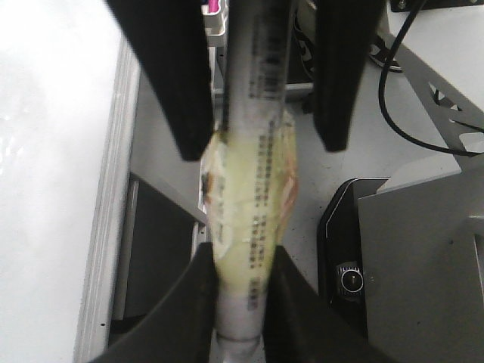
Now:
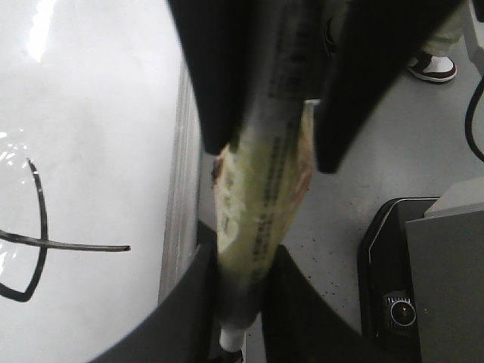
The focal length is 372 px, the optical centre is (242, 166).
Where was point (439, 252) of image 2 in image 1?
[382, 223]
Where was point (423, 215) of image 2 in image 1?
[374, 193]
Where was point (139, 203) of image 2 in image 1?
[77, 155]
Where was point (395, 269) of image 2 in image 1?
[348, 242]
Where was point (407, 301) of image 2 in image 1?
[357, 270]
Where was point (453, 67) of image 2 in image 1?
hidden
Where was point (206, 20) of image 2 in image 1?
moved
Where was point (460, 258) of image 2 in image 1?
[397, 227]
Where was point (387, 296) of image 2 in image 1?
[339, 266]
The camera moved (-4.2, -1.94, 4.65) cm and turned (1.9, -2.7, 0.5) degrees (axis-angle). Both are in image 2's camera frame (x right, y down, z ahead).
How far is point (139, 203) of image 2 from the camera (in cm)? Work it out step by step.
In image 1: (77, 155)
Lens distortion: small
With the camera's turn undone = (77, 155) rotated by (-1.9, 2.7, -0.5) degrees = (98, 169)
Shift in x = 98 - 139 = -41 px
Pixels from centre = 98 - 242 = -144 px
Depth = (focal length * move right - pixels from centre * move ahead) / shift = (372 * (-4.2) - (-144) * 4.65) / (-41) = (-1562.4 - (-669.6)) / (-41) = -892.8 / (-41) = 21.8 cm
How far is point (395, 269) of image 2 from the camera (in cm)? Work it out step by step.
In image 1: (348, 242)
Lens distortion: small
With the camera's turn undone = (348, 242) rotated by (-1.9, 2.7, -0.5) degrees = (369, 255)
Shift in x = 369 - 395 = -26 px
Pixels from centre = 369 - 242 = 127 px
Depth = (focal length * move right - pixels from centre * move ahead) / shift = (372 * (-4.2) - 127 * 4.65) / (-26) = (-1562.4 - 590.55) / (-26) = -2152.95 / (-26) = 82.8 cm
